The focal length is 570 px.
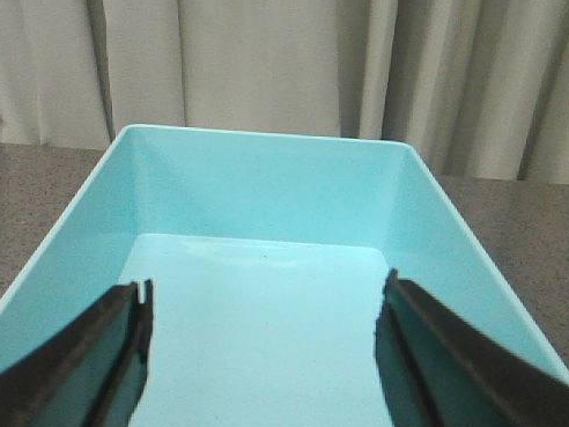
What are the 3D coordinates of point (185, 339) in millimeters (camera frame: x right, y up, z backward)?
(-67, -85, -386)

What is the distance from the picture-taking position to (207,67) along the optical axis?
647mm

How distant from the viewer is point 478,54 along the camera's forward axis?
0.67 m

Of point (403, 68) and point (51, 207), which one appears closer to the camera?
point (51, 207)

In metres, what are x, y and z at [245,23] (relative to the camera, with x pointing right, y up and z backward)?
(-0.043, 0.210, -0.619)

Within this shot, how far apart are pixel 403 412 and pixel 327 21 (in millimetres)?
560

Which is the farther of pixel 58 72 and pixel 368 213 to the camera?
pixel 58 72

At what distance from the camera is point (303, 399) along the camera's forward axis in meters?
0.35

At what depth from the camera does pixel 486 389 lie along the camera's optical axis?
0.252ft

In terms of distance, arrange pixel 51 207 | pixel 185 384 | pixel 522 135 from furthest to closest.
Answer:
pixel 522 135
pixel 51 207
pixel 185 384

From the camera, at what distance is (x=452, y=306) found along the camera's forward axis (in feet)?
1.12

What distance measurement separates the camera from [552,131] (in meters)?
0.70

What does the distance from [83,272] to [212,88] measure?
360 mm

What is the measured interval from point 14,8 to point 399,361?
642 mm

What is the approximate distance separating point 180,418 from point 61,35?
45.6 cm

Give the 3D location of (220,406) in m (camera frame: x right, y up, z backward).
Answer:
(-0.038, -0.112, -0.337)

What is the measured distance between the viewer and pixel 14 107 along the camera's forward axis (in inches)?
25.90

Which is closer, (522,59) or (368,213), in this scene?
(368,213)

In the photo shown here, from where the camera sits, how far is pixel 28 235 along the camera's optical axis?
1.617ft

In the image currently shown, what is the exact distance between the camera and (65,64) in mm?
621

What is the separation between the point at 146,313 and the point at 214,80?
0.57 metres

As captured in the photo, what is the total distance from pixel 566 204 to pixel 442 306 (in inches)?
24.62

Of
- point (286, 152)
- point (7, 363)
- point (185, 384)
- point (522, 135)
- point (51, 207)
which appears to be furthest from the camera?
point (522, 135)
